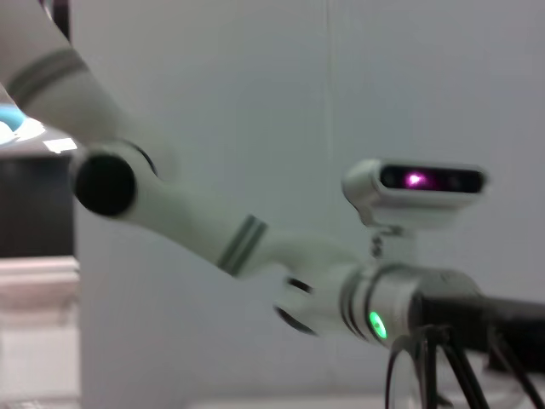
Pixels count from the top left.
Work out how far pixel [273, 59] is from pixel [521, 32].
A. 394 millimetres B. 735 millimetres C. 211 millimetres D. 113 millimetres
A.
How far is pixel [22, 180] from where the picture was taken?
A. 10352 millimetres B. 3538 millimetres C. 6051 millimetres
B.
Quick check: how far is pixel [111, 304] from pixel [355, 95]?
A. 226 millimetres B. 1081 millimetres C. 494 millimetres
C.
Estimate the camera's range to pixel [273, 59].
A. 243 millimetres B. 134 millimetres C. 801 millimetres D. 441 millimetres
C.
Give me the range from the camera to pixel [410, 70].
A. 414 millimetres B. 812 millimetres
B.
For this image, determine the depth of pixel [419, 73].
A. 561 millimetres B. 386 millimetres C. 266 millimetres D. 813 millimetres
D.
